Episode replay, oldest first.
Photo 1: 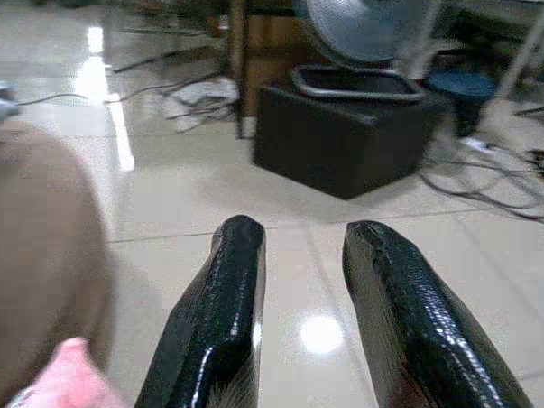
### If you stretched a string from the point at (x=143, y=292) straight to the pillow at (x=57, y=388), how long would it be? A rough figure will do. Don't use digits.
Forty-four centimetres

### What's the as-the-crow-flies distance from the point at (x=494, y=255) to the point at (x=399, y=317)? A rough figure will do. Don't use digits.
One hundred eighteen centimetres

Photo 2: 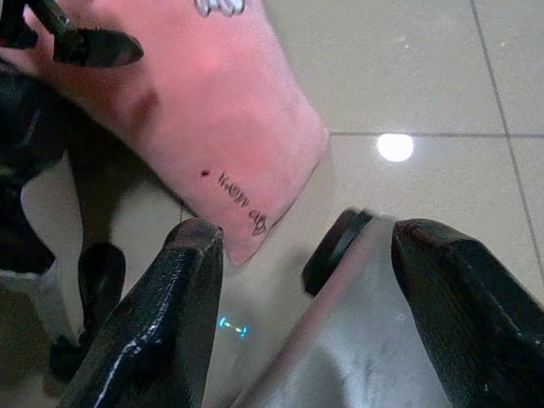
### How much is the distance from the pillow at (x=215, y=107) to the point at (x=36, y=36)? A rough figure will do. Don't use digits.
Twenty centimetres

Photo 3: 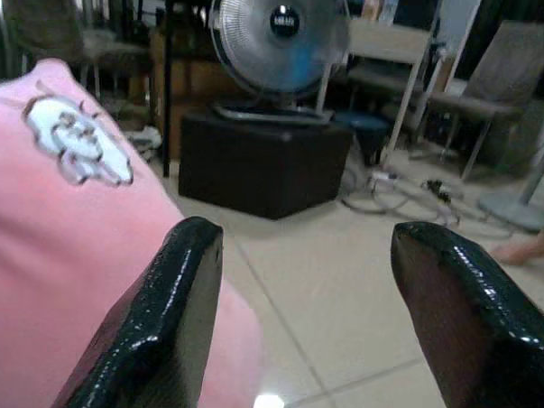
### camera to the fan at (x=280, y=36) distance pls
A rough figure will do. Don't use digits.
One hundred twelve centimetres

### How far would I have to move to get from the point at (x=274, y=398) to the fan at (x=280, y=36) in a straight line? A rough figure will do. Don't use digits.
Ninety-nine centimetres

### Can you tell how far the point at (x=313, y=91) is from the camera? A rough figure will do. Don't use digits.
One hundred twenty centimetres

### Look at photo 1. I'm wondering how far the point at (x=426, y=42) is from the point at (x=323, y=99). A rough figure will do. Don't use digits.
Thirty-three centimetres

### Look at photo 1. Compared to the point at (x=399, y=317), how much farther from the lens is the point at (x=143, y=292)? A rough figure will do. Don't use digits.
Eighty-two centimetres

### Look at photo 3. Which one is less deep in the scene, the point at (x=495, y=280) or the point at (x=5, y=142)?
The point at (x=495, y=280)

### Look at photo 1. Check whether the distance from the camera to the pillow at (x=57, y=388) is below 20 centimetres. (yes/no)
No

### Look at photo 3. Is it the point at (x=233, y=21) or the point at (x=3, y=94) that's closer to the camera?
The point at (x=3, y=94)

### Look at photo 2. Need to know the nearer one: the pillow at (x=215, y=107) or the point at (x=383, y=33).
The pillow at (x=215, y=107)

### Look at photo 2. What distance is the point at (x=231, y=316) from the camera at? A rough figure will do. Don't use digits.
Fifty-three centimetres

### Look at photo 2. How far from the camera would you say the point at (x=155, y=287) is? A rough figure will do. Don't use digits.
Seven centimetres

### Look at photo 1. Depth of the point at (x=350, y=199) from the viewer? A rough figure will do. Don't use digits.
One hundred seventeen centimetres

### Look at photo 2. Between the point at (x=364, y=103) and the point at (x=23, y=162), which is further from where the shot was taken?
The point at (x=364, y=103)

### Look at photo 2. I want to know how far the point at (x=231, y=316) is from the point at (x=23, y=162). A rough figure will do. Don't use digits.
Thirty-three centimetres

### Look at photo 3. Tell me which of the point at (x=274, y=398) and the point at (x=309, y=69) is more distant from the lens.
The point at (x=309, y=69)

